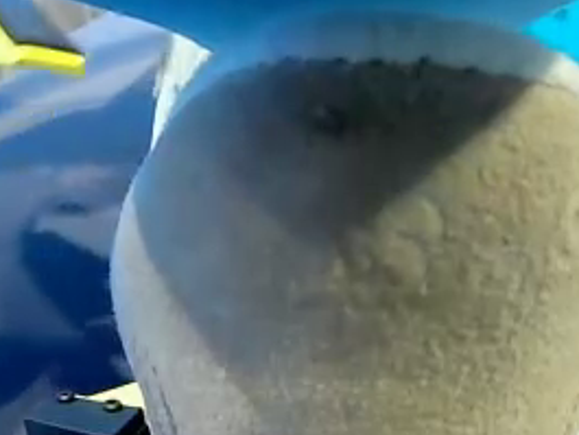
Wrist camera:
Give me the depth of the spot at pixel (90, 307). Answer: Around 0.18 meters.
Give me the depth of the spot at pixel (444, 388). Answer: Around 0.05 meters.
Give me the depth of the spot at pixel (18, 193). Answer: Around 0.25 meters.
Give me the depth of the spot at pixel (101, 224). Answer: Around 0.22 meters.
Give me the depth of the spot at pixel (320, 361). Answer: Around 0.05 meters.
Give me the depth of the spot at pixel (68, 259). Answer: Around 0.20 meters.
